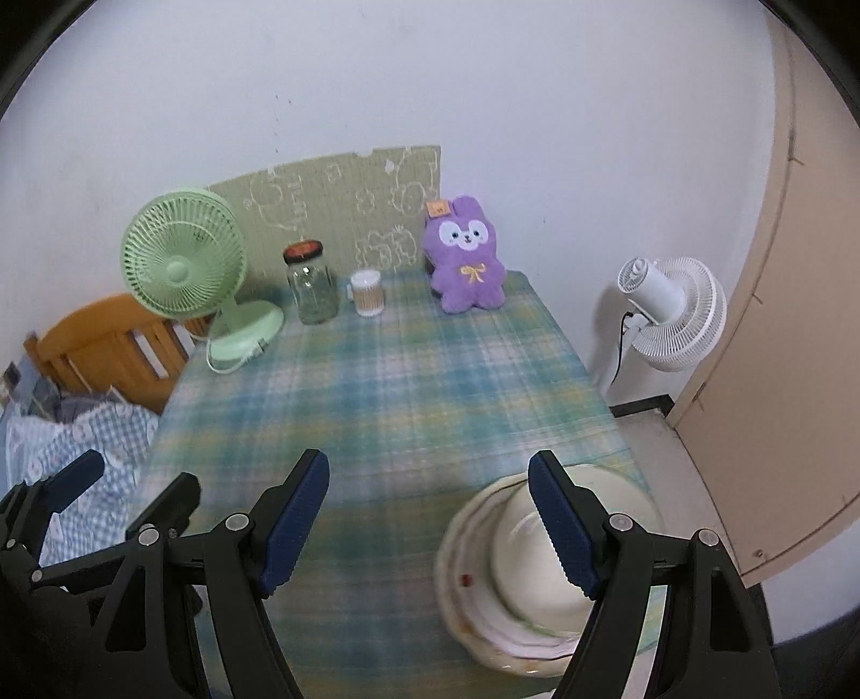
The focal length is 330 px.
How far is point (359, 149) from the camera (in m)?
0.497
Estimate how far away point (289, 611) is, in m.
0.245
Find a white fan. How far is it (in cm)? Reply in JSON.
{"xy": [672, 318], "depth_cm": 58.5}
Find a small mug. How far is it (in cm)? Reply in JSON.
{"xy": [368, 293], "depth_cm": 55.9}
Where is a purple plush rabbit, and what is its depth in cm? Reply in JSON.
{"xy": [468, 258], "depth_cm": 54.8}
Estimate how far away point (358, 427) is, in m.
0.416
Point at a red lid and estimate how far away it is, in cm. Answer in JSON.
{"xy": [303, 251], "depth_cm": 50.1}
